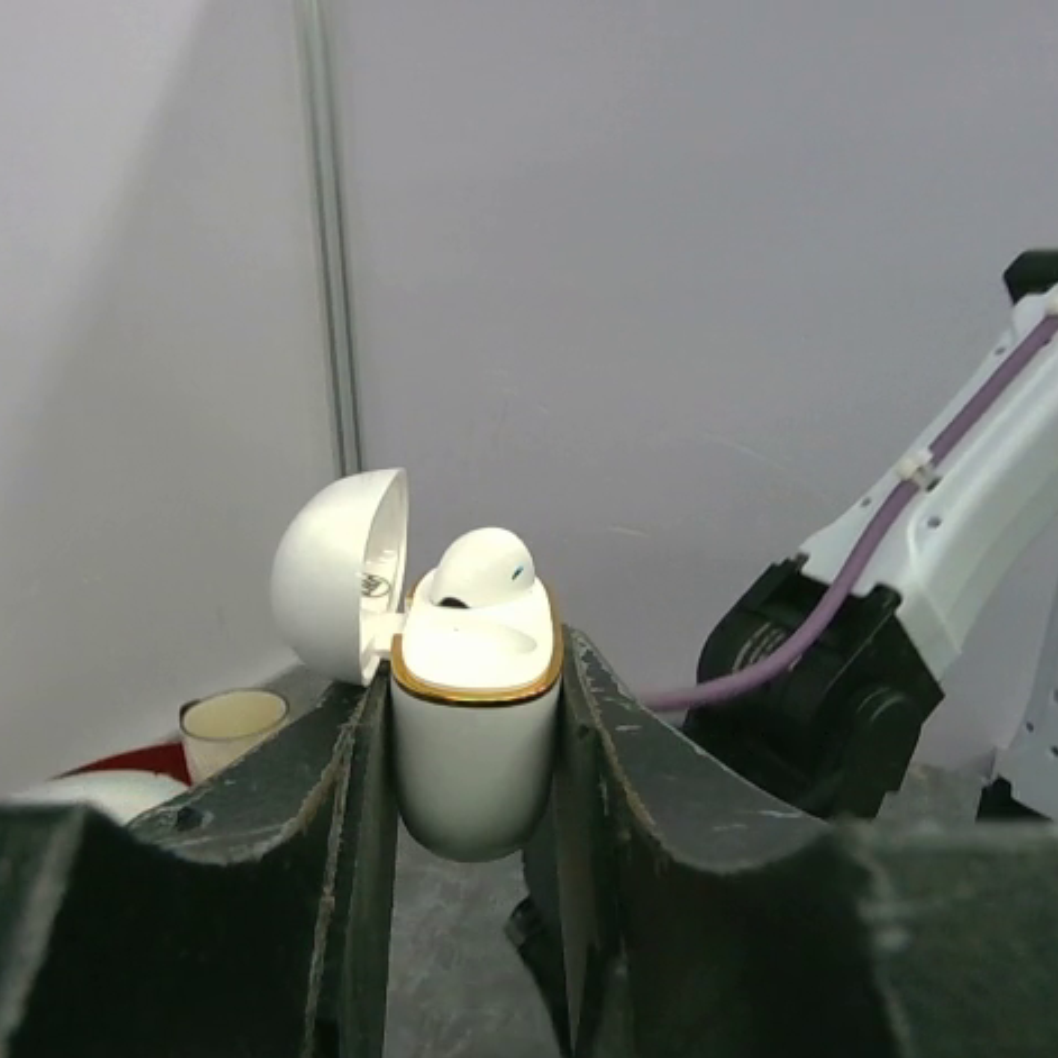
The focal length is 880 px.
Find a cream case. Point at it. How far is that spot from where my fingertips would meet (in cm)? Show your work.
Where the fingertips would meet: at (481, 653), depth ~ 14.9 cm
Cream case: at (470, 650), depth ~ 11.4 cm
Ahead = object depth - fingertip depth = 11.4 - 14.9 = -3.5 cm
Right of the fingertips ~ -0.1 cm
Down from the fingertips ~ -0.5 cm
Distance = sqrt(ahead**2 + right**2 + down**2) = sqrt((-3.5)**2 + (-0.1)**2 + (-0.5)**2) = 3.5 cm
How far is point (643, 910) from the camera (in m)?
0.06
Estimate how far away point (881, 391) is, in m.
0.76
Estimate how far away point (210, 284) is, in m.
0.88
